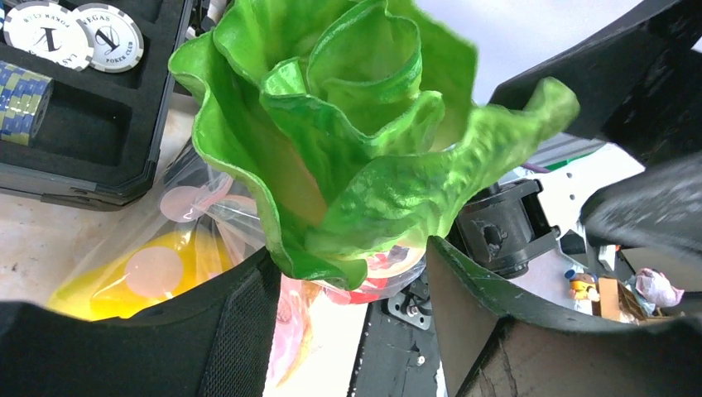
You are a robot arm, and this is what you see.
### choose one, left or right: which side of the case near x=86, y=165 is the green lettuce near x=342, y=123 on in the picture?
A. right B. left
A

### Depth from the camera, the case near x=86, y=165 as reference: is the green lettuce near x=342, y=123 farther or closer?
A. closer B. farther
A

